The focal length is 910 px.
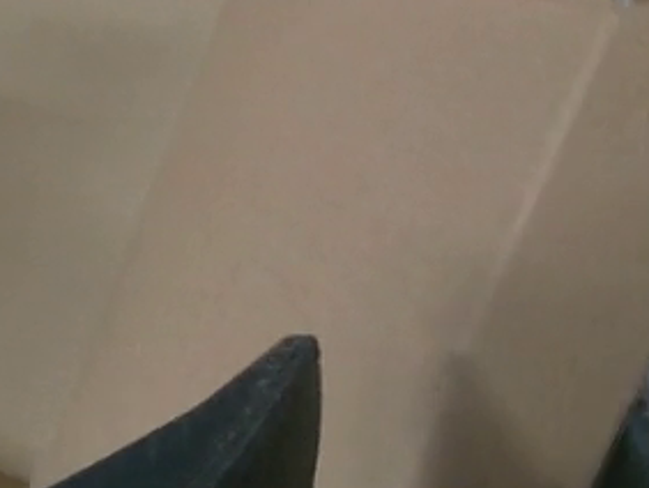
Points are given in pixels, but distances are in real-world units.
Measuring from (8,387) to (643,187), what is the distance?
35.6 cm

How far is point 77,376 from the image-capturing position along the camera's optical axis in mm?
389

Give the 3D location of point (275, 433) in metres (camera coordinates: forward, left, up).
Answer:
(0.111, 0.006, -0.023)

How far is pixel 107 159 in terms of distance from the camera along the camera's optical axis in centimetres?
39.4

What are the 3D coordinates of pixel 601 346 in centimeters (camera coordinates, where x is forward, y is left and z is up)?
(11.2, -3.5, -1.3)

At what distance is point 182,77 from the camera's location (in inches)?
14.91

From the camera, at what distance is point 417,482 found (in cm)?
14.2

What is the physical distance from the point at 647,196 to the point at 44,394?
0.344m

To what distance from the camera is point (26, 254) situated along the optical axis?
0.408m

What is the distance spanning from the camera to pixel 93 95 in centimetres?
39.6

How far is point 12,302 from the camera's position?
41.1 cm

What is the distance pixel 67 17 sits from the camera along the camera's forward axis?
0.397 metres

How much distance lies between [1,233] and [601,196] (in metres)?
0.341

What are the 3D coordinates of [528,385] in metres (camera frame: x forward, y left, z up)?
(0.124, -0.028, -0.020)

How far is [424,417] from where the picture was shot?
14.4 cm
